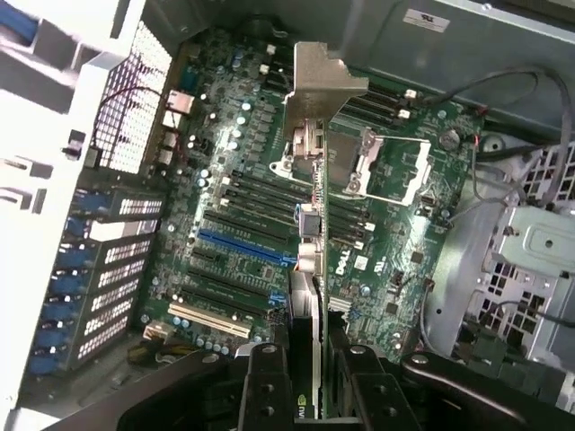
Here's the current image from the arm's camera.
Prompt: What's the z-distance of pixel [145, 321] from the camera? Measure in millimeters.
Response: 371

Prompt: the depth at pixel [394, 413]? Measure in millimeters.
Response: 75

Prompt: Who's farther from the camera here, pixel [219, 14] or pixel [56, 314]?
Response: pixel [219, 14]

